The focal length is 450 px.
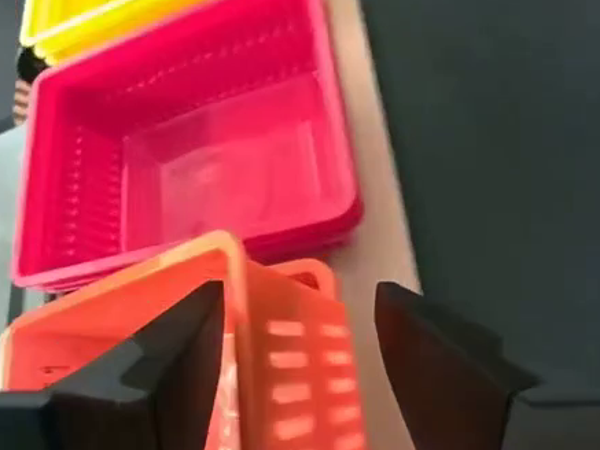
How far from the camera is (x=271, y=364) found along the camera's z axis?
0.357 feet

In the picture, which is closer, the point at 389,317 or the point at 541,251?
the point at 389,317

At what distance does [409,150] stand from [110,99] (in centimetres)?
17.2

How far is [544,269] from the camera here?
0.748 feet

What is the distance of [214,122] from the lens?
0.809 ft

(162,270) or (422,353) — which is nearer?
(422,353)

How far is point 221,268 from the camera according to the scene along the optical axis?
121 millimetres

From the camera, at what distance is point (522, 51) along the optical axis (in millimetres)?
261

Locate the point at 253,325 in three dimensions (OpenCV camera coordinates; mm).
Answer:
(-11, 24, 104)

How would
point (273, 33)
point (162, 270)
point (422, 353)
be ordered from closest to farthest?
point (422, 353), point (162, 270), point (273, 33)

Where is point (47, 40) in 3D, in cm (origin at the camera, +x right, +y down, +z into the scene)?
(-13.7, -10.0, 22.8)

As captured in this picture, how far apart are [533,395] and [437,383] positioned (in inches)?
0.83

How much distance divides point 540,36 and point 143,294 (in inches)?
10.01

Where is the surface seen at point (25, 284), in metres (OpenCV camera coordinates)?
(-0.122, 0.027, 0.186)

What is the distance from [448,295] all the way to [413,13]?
0.18 metres

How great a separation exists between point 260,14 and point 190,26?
0.108 feet

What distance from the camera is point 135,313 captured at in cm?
16.5

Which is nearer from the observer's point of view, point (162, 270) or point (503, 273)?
point (162, 270)

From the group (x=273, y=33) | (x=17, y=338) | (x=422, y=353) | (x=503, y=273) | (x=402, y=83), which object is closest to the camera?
(x=422, y=353)

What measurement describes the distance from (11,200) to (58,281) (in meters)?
1.80

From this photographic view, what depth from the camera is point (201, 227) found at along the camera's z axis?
239mm

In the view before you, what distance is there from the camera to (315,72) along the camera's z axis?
0.23 metres

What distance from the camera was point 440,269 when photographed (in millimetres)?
243
